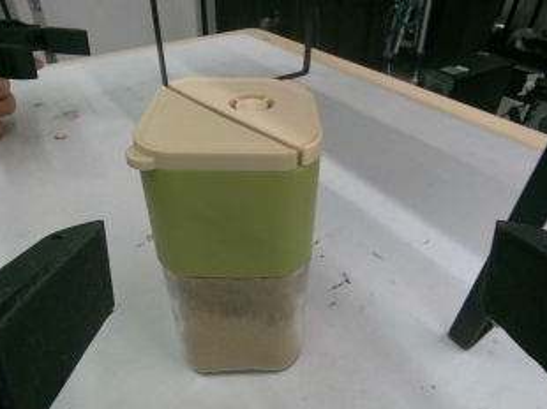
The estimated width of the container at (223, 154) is 5.5 centimeters.
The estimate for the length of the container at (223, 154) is 13.1 centimeters.
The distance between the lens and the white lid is 12.4 centimeters.
